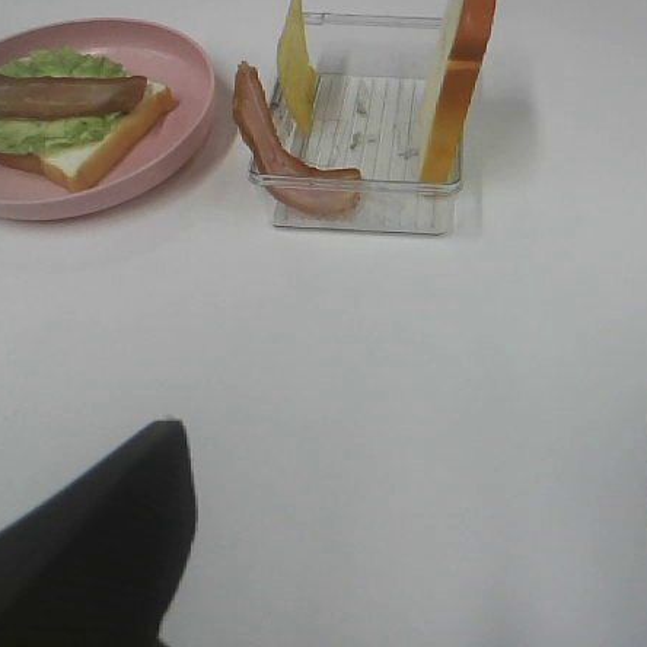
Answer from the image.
Lining the jaws up with the bread located at 472,5 requires a translation of 0.042 m to the right and 0.065 m up.
The distance separating the yellow cheese slice from the fingertips is 0.447 m.
The along-axis distance from the fingertips to the bread located at 472,5 works out to 0.350 m.
